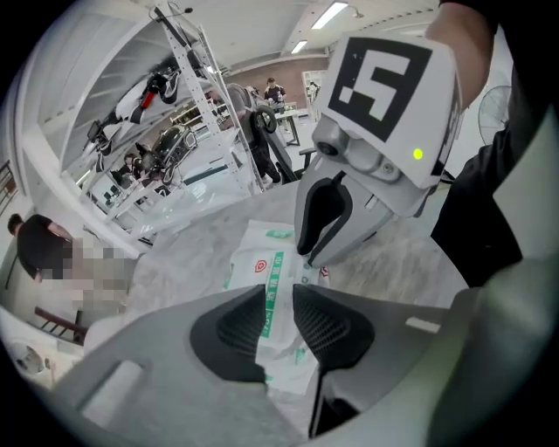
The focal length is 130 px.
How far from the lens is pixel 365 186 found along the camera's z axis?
0.289 feet

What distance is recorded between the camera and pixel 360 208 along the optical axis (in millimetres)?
95

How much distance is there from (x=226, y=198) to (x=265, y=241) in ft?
3.075

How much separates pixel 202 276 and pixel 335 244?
0.224 meters

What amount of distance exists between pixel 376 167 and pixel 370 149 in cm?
1.3

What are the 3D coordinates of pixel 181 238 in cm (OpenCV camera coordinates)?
(-23.9, 4.4, 28.0)

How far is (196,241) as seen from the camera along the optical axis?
0.855ft

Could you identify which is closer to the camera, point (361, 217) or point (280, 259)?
point (361, 217)

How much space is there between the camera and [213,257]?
0.226m

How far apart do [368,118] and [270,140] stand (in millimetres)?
784

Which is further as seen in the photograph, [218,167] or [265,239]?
[218,167]

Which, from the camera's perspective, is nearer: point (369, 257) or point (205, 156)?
point (369, 257)

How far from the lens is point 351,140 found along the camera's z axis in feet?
0.262

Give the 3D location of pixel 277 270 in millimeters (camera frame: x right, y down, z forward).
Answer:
(-2, 57, 147)

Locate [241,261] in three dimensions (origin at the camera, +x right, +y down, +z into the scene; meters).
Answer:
(-0.050, 0.054, 0.169)

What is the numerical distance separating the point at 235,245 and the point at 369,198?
214 mm

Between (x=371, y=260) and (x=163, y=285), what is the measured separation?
38.6cm

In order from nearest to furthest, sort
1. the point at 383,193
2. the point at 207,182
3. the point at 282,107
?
the point at 383,193 → the point at 207,182 → the point at 282,107

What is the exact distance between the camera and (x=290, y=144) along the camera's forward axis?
3.014 m

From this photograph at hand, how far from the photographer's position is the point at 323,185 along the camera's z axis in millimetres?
123

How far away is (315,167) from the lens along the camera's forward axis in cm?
12.9

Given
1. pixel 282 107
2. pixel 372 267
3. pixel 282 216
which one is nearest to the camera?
pixel 372 267

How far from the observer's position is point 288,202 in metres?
0.264
